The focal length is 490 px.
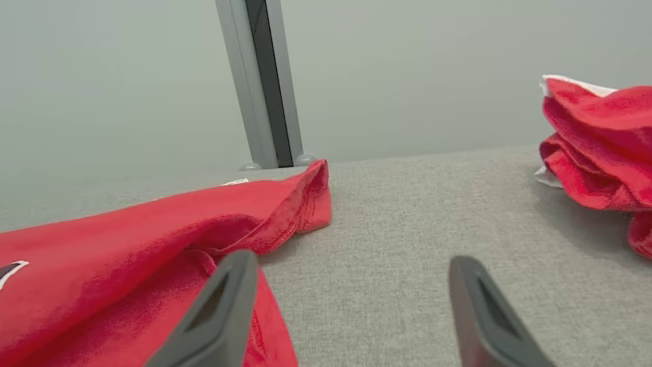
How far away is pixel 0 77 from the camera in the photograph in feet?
2.309

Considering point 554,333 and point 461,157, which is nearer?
point 554,333

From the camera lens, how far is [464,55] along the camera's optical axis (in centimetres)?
66.6

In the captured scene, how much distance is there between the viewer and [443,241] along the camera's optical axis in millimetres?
274

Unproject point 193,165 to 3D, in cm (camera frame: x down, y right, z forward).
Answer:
(-2.6, -19.4, 74.2)

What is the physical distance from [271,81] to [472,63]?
27.7cm

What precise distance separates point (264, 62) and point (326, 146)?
0.144 metres

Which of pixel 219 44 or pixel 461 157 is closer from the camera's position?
pixel 461 157

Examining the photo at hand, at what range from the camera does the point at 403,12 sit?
0.651 m

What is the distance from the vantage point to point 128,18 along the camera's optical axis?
664 millimetres

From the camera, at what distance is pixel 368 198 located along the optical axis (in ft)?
1.112

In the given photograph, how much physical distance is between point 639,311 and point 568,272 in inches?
1.48

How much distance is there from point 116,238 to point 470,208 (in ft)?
0.672

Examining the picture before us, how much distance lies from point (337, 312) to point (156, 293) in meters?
0.092

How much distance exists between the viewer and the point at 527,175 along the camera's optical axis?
34.8 cm

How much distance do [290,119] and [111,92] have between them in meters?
0.245

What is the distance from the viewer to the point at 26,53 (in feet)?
2.257

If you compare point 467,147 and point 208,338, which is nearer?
point 208,338

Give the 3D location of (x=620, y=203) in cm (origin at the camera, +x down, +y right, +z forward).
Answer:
(0.9, 14.3, 22.9)

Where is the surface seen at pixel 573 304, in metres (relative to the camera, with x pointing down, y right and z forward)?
(0.056, 0.115, 0.216)

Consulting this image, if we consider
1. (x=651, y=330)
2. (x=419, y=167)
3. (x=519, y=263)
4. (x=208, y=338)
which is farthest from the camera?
(x=419, y=167)

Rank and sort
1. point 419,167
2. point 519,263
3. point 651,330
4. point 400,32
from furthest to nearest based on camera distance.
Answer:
point 400,32
point 419,167
point 519,263
point 651,330

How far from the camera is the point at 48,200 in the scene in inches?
16.58
